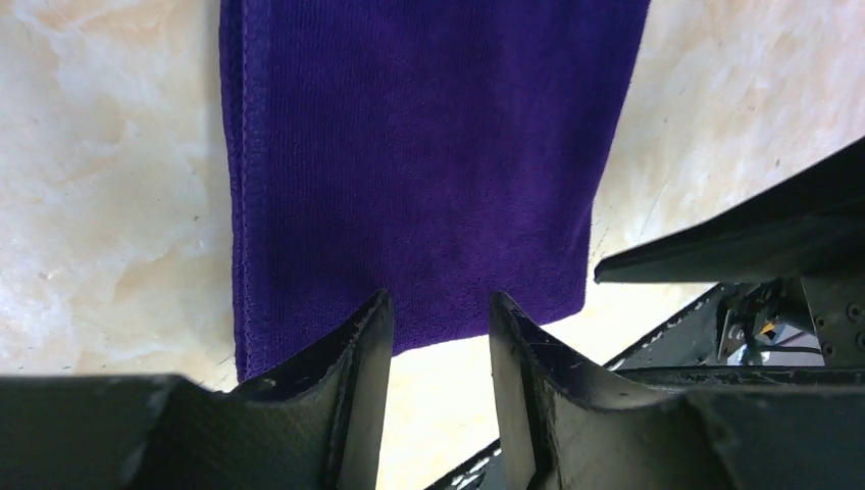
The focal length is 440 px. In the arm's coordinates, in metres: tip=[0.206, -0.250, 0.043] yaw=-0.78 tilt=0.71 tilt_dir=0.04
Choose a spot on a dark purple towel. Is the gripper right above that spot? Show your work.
Dark purple towel: at (421, 111)
Where the gripper would land: (405, 273)
Offset right in the image ≈ 0.007 m
Offset up in the image ≈ 0.060 m
Image right, in the arm's axes = (cos(yaw), sin(yaw)) = (cos(-0.78), sin(-0.78)) = (0.711, -0.703)
Image up, in the arm's axes = (-sin(yaw), cos(yaw)) = (0.703, 0.711)
Move = offset right × image right + offset up × image up = 0.007 × (0.711, -0.703) + 0.060 × (0.703, 0.711) = (0.047, 0.038) m
Goal = tip + move = (0.206, -0.250) + (0.047, 0.038) = (0.253, -0.212) m
Length of the move = √(0.047² + 0.038²) = 0.060 m
Lined up (within 0.02 m)? 0.060 ≥ 0.02, so no
